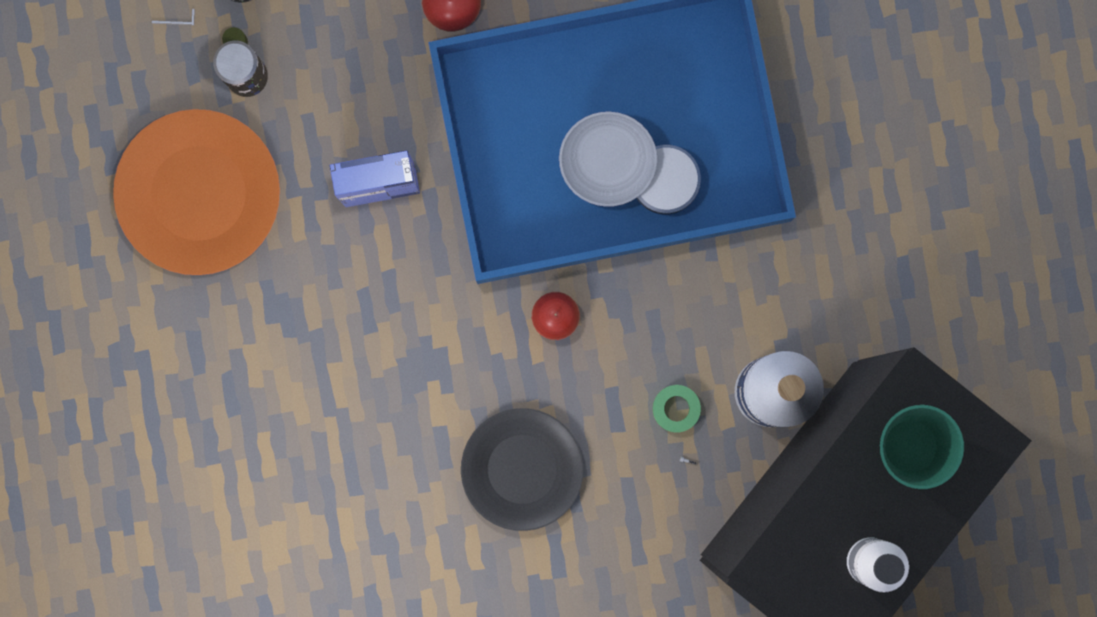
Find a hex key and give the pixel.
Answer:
[177, 22]

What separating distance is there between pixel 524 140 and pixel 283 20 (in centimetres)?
33.9

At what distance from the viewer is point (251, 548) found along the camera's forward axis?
3374mm

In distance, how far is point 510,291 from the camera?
3.39 metres

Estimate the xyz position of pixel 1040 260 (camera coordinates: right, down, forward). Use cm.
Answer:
(61.5, -6.1, 339.0)

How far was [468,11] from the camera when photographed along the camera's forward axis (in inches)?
131.73

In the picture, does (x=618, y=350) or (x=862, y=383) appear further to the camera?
(x=618, y=350)

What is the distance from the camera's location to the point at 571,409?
3382 millimetres

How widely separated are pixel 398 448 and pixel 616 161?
1.475ft

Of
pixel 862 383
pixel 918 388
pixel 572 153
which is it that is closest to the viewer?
pixel 918 388

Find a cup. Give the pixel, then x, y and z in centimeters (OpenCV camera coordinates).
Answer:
(921,446), at (39.4, 14.6, 285.6)

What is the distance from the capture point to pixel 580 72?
339.8cm

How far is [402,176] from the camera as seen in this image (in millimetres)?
3223

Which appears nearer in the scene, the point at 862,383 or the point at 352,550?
the point at 862,383

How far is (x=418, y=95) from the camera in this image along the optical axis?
3.40 m

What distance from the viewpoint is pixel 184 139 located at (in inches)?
133.44

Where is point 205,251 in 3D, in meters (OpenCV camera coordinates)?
(-0.429, -0.071, 3.381)

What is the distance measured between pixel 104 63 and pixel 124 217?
0.20m

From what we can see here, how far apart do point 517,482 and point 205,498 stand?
1.278ft
